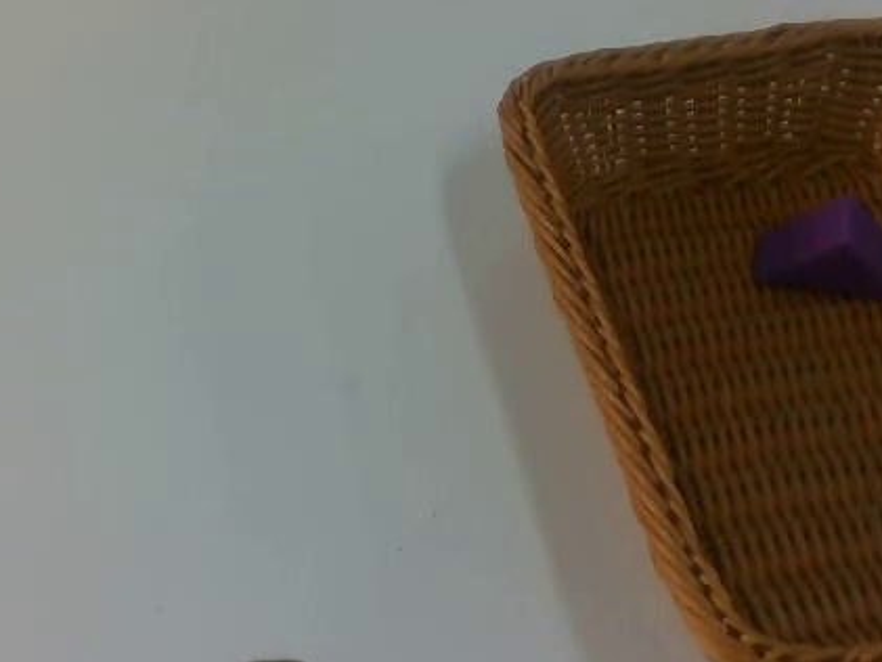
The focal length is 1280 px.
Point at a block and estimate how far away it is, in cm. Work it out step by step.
Position in the image: (828, 254)
Opposite edges: (828, 296), (839, 198)
Size in pixels = sqrt((839 - 828)^2 + (296 - 198)^2) = 99 px
True size: about 3.9 cm
Distance from the camera = focal length * true size / size in pixels = 1280 * 3.9 / 99 = 50.4 cm
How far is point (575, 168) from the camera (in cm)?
56.6
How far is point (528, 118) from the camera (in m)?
0.529
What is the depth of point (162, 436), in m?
0.509
